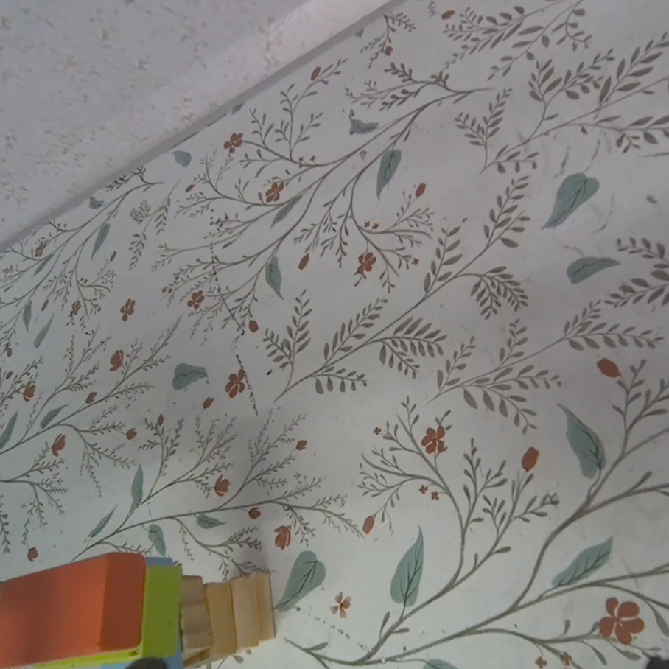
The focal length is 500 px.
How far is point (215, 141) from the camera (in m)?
0.40
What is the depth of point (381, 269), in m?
0.29
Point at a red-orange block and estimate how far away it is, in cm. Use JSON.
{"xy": [66, 611], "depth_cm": 16.8}
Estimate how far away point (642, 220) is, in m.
0.23
